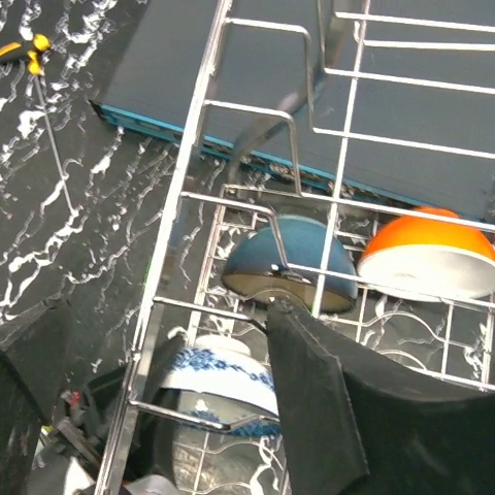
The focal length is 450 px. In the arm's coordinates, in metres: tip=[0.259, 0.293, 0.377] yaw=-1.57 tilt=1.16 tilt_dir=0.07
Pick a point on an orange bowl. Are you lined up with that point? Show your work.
Orange bowl: pixel (433, 252)
Spot straight below the gripper: (227, 356)
Gap right in the image: about 0.186 m
Gap up in the image: about 0.079 m
Image right, in the arm's axes = (cos(yaw), sin(yaw)) = (cos(-1.57), sin(-1.57)) = (0.001, -1.000)
Image up, in the arm's axes = (-sin(yaw), cos(yaw)) = (1.000, 0.001)
Move = gap right * image right + gap up * image up = 0.186 * (0.001, -1.000) + 0.079 * (1.000, 0.001) = (0.079, -0.186) m
New position = tip + move = (0.259, 0.293) + (0.079, -0.186) = (0.338, 0.107) m
Length of the move = sqrt(0.079^2 + (-0.186)^2) = 0.202 m
Lined up (within 0.02 m)? 0.202 >= 0.02, so no
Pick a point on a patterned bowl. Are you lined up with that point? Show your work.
Patterned bowl: pixel (223, 381)
Spot straight below the gripper: (227, 356)
Gap right in the image: about 0.007 m
Gap up in the image: about -0.025 m
Image right, in the arm's axes = (cos(yaw), sin(yaw)) = (cos(-1.57), sin(-1.57)) = (0.001, -1.000)
Image up, in the arm's axes = (-sin(yaw), cos(yaw)) = (1.000, 0.001)
Move = gap right * image right + gap up * image up = 0.007 * (0.001, -1.000) + (-0.025) * (1.000, 0.001) = (-0.025, -0.007) m
New position = tip + move = (0.259, 0.293) + (-0.025, -0.007) = (0.234, 0.286) m
Length of the move = sqrt((-0.025)^2 + (-0.007)^2) = 0.026 m
Lined up (within 0.02 m)? 0.026 >= 0.02, so no
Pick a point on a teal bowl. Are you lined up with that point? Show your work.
Teal bowl: pixel (257, 277)
Spot straight below the gripper: (227, 356)
Gap right in the image: about 0.035 m
Gap up in the image: about 0.059 m
Image right, in the arm's axes = (cos(yaw), sin(yaw)) = (cos(-1.57), sin(-1.57)) = (0.001, -1.000)
Image up, in the arm's axes = (-sin(yaw), cos(yaw)) = (1.000, 0.001)
Move = gap right * image right + gap up * image up = 0.035 * (0.001, -1.000) + 0.059 * (1.000, 0.001) = (0.059, -0.035) m
New position = tip + move = (0.259, 0.293) + (0.059, -0.035) = (0.318, 0.258) m
Length of the move = sqrt(0.059^2 + (-0.035)^2) = 0.069 m
Lined up (within 0.02 m)? 0.069 >= 0.02, so no
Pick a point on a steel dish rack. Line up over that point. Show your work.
Steel dish rack: pixel (441, 340)
Spot straight below the gripper: (227, 356)
Gap right in the image: about 0.229 m
Gap up in the image: about 0.013 m
Image right, in the arm's axes = (cos(yaw), sin(yaw)) = (cos(-1.57), sin(-1.57)) = (0.001, -1.000)
Image up, in the arm's axes = (-sin(yaw), cos(yaw)) = (1.000, 0.001)
Move = gap right * image right + gap up * image up = 0.229 * (0.001, -1.000) + 0.013 * (1.000, 0.001) = (0.013, -0.229) m
New position = tip + move = (0.259, 0.293) + (0.013, -0.229) = (0.272, 0.064) m
Length of the move = sqrt(0.013^2 + (-0.229)^2) = 0.229 m
Lined up before the move (within 0.02 m)? 0.229 >= 0.02, so no
